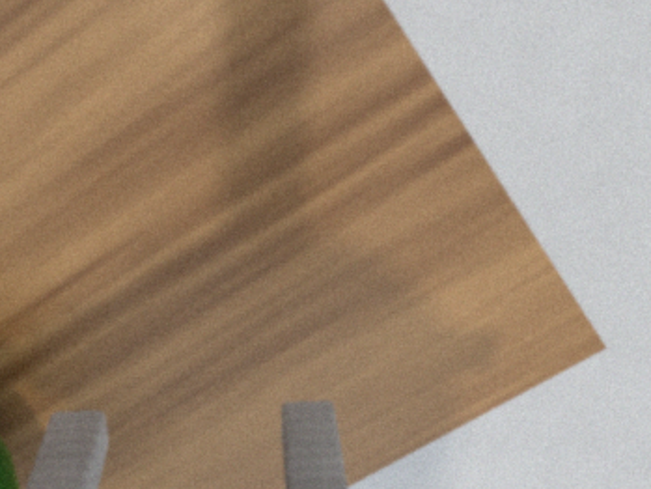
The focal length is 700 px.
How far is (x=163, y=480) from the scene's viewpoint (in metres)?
0.167

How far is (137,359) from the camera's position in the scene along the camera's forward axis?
0.491ft

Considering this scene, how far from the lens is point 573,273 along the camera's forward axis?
148 mm

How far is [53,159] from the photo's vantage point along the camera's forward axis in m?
0.126

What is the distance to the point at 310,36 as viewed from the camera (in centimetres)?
11.9

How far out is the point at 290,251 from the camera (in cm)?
14.0

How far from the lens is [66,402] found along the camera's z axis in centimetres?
15.4
